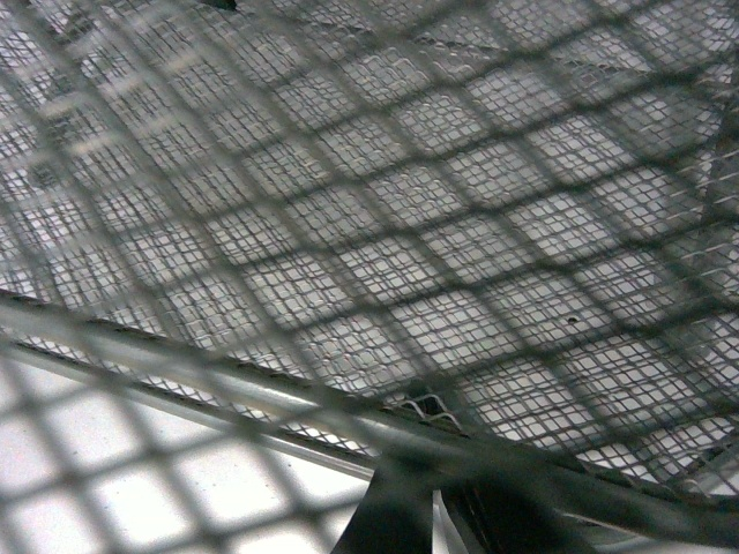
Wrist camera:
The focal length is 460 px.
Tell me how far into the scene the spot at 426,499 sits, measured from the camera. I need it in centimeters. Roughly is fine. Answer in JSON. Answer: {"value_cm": 7}
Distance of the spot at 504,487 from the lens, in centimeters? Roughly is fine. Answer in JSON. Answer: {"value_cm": 7}
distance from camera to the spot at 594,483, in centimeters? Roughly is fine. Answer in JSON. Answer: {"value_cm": 8}
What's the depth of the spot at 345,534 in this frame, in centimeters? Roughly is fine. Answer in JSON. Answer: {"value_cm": 6}
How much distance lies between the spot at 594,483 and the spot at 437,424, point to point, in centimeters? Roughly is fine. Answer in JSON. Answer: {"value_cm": 3}
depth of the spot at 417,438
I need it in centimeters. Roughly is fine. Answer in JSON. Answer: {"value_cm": 8}
